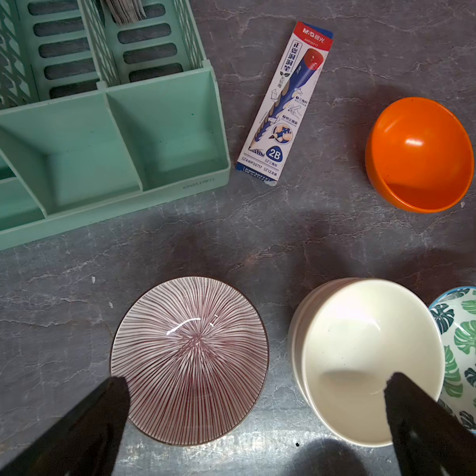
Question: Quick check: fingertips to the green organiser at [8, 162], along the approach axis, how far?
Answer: Around 13.4 centimeters to go.

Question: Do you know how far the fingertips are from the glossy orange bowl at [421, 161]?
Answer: 31.0 centimeters in a straight line.

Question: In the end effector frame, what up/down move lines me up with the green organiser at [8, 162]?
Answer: I'd say 4.5 centimeters up.

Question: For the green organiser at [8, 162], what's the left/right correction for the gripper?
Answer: Roughly 18.0 centimeters to the left.

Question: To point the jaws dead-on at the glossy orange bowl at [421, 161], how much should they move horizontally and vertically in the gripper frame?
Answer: It's 18.9 centimeters to the right and 2.2 centimeters up in the gripper's frame.

